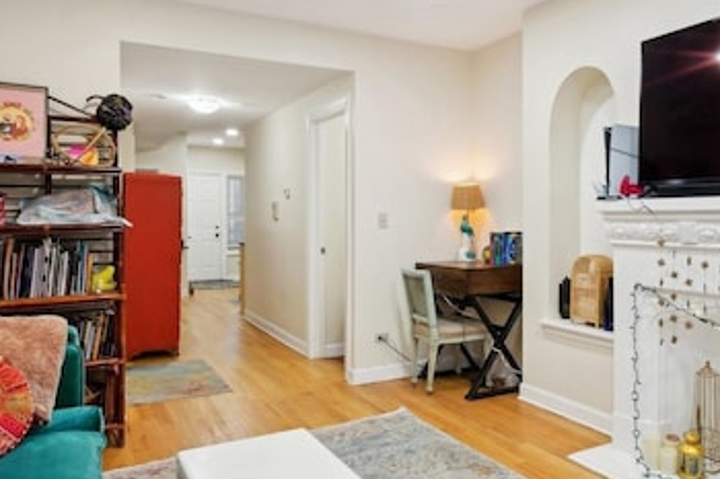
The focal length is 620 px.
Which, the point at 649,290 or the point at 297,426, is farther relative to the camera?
the point at 297,426

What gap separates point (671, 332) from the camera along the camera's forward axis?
280 centimetres

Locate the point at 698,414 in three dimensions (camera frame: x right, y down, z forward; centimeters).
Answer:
(158, 81, 275)

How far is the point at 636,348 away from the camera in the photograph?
2.80 m

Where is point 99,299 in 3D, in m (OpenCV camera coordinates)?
(-1.32, 0.30, 3.39)

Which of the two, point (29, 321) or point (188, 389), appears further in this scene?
point (188, 389)

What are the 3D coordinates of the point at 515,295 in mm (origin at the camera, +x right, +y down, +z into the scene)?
(1081, 381, 4205)

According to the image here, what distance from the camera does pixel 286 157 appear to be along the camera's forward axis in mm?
5953

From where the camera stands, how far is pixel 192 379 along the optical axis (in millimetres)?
4747

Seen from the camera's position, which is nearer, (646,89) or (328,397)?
(646,89)

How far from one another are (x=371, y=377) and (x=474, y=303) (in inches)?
38.3

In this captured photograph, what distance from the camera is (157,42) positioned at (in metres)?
3.84

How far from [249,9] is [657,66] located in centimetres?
249

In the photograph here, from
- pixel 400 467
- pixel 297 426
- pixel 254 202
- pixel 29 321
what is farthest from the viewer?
pixel 254 202

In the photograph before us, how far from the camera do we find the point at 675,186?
263cm

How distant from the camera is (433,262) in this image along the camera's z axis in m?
4.61

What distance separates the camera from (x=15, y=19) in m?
3.53

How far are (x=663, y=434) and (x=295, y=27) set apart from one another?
3297 mm

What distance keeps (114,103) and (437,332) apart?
234 cm

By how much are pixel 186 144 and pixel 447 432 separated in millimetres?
7089

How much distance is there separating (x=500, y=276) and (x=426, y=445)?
4.37 ft

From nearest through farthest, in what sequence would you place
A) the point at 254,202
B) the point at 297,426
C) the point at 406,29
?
1. the point at 297,426
2. the point at 406,29
3. the point at 254,202

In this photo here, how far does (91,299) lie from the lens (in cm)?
336
